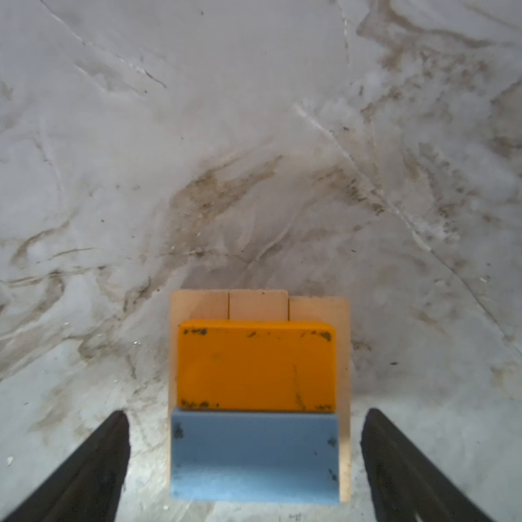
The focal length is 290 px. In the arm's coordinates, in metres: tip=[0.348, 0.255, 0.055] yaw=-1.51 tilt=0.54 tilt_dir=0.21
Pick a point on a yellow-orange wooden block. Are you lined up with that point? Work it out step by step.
Yellow-orange wooden block: pixel (248, 365)
Where the gripper would land: (245, 411)
Gap right in the image ≈ 0.002 m
Gap up in the image ≈ 0.015 m
Image right, in the arm's axes = (cos(yaw), sin(yaw)) = (cos(-1.51), sin(-1.51)) = (0.061, -0.998)
Image up, in the arm's axes = (-sin(yaw), cos(yaw)) = (0.998, 0.061)
Move = gap right × image right + gap up × image up = 0.002 × (0.061, -0.998) + 0.015 × (0.998, 0.061) = (0.015, -0.001) m
Target = tip + move = (0.348, 0.255) + (0.015, -0.001) = (0.363, 0.254) m
Length of the move = √(0.015² + (-0.001)²) = 0.015 m
Lined up (within 0.02 m)? 0.015 < 0.02, so yes
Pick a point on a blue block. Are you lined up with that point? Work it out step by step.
Blue block: pixel (242, 455)
Where the gripper would land: (245, 411)
Gap right in the image ≈ -0.001 m
Gap up in the image ≈ -0.015 m
Image right, in the arm's axes = (cos(yaw), sin(yaw)) = (cos(-1.51), sin(-1.51)) = (0.061, -0.998)
Image up, in the arm's axes = (-sin(yaw), cos(yaw)) = (0.998, 0.061)
Move = gap right × image right + gap up × image up = -0.001 × (0.061, -0.998) + (-0.015) × (0.998, 0.061) = (-0.015, 0.000) m
Target = tip + move = (0.348, 0.255) + (-0.015, 0.000) = (0.333, 0.255) m
Length of the move = √((-0.015)² + 0.000²) = 0.015 m
Lined up (within 0.02 m)? 0.015 < 0.02, so yes
